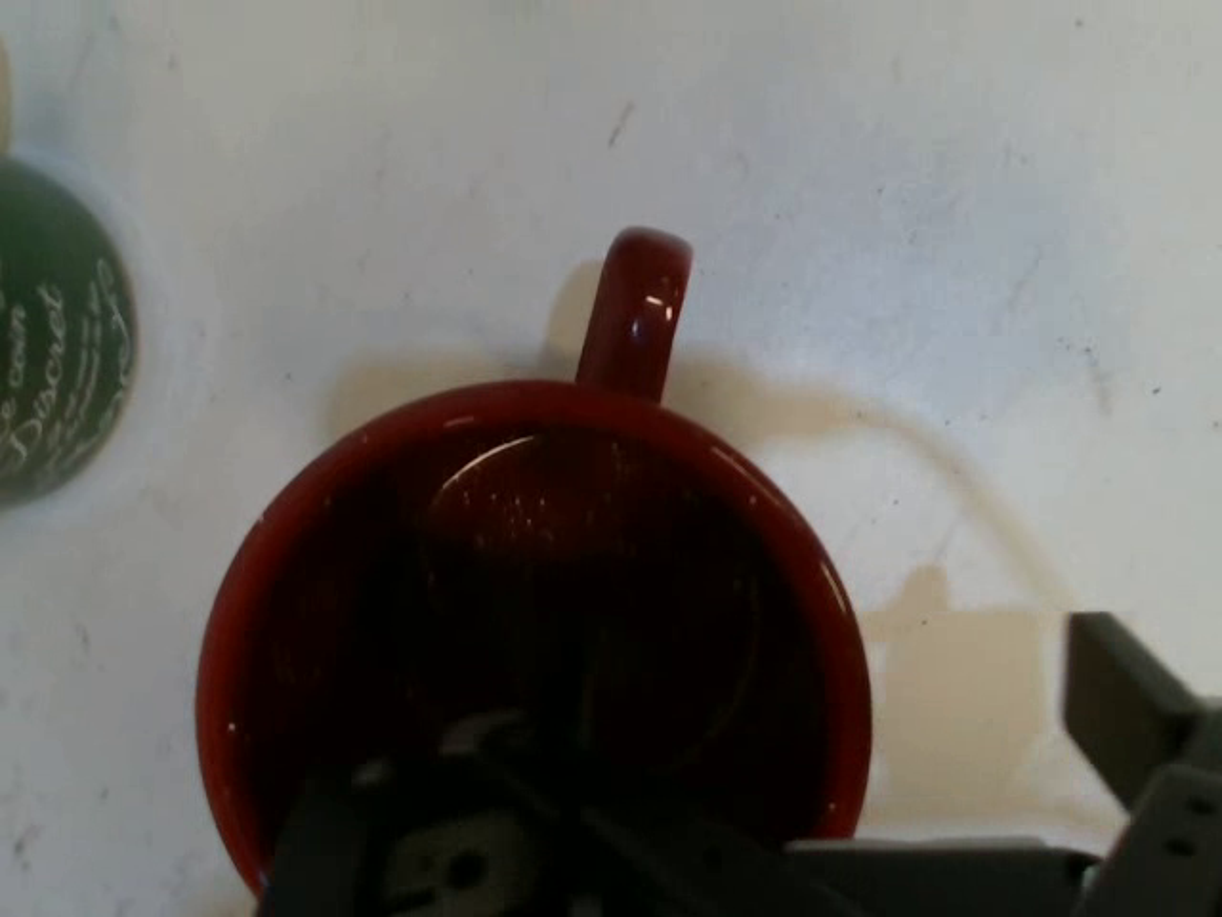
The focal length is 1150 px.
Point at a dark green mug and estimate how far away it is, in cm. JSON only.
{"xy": [48, 352], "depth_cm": 20.9}
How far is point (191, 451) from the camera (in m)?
0.252
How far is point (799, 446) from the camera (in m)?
0.248
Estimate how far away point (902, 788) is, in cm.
25.1
